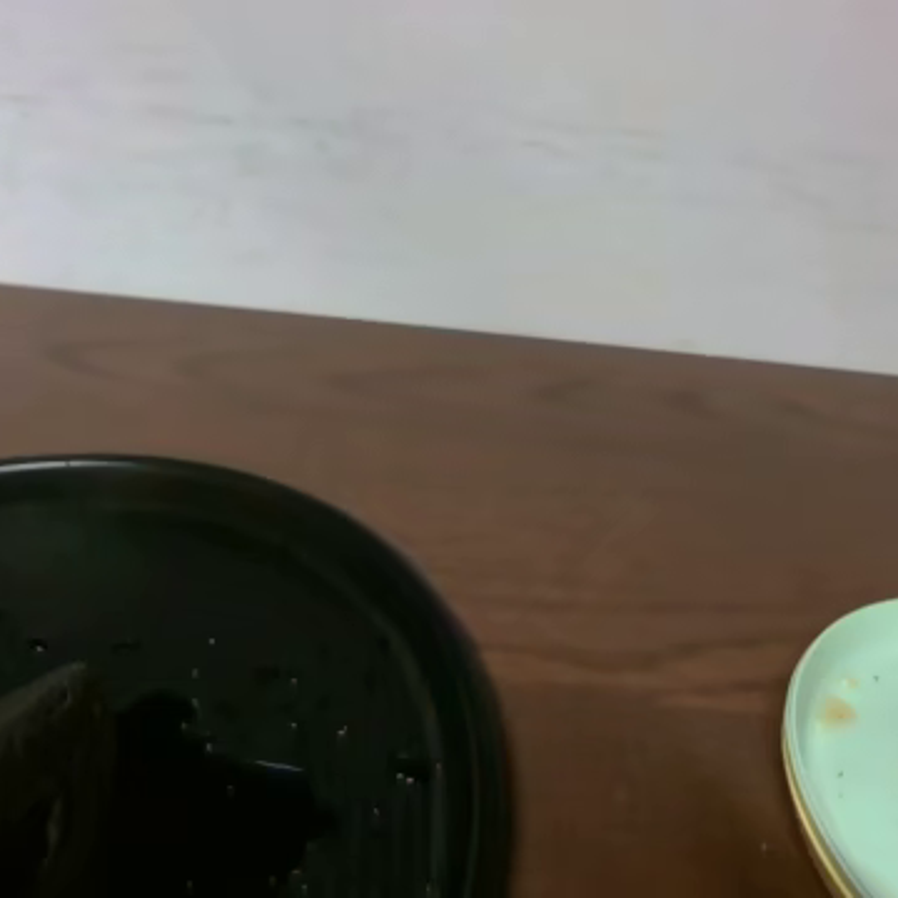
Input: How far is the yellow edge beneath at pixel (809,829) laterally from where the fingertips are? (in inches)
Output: 3.8 inches to the right
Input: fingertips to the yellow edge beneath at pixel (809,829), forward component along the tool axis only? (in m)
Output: about 0.108 metres
